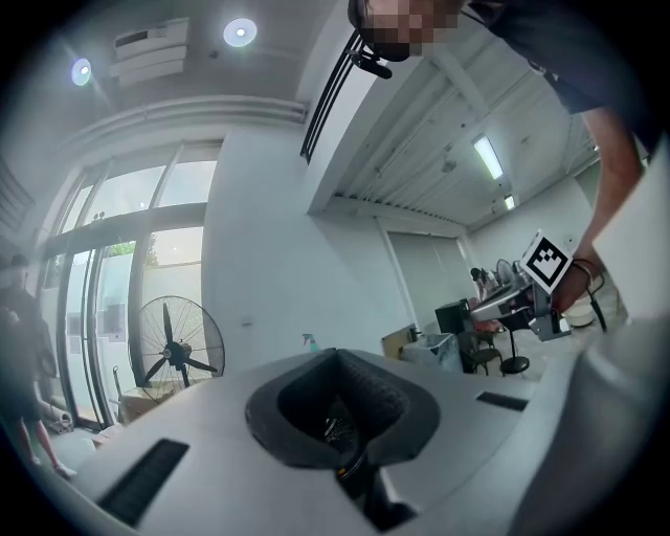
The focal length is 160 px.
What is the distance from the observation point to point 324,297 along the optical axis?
1.678 meters

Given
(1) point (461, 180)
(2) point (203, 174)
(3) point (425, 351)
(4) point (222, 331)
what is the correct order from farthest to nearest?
(1) point (461, 180)
(2) point (203, 174)
(3) point (425, 351)
(4) point (222, 331)

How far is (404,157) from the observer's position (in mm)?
1642

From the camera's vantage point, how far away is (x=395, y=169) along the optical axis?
5.990 ft

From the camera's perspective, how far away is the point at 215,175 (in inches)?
64.63

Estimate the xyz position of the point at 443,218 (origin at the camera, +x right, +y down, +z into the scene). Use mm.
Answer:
(2993, -1337, 3584)

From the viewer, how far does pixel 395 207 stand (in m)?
2.729

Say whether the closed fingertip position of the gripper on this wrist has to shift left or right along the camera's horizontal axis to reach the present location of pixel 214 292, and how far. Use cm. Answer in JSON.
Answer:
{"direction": "left", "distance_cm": 107.9}

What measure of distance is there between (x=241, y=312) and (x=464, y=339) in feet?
8.719

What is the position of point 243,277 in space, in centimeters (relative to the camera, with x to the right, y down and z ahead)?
(-84.5, 9.3, 141.3)

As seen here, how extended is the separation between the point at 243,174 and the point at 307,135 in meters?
1.228

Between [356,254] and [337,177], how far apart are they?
999mm

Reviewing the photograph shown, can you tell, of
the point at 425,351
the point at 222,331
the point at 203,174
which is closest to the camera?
the point at 222,331

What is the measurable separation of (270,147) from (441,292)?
4266mm

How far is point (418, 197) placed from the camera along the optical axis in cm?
255.3

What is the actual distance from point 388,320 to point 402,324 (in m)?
0.256

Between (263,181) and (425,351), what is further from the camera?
(263,181)

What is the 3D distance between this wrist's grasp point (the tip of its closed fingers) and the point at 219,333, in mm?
1179

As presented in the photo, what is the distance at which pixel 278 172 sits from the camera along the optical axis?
6.815ft

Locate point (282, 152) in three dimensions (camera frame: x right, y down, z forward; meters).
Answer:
(-0.830, -1.983, 2.275)

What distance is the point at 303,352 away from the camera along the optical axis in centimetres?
138.6

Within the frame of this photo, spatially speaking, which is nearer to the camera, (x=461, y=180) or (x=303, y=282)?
(x=303, y=282)

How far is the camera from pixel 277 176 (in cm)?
204.0

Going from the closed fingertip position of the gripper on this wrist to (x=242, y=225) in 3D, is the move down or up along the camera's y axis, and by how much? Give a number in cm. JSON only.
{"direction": "up", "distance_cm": 52.8}

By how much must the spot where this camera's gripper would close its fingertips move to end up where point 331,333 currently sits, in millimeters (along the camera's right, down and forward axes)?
(-4, 620, 1451)

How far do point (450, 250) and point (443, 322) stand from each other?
2.706 m

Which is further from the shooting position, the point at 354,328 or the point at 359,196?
the point at 359,196
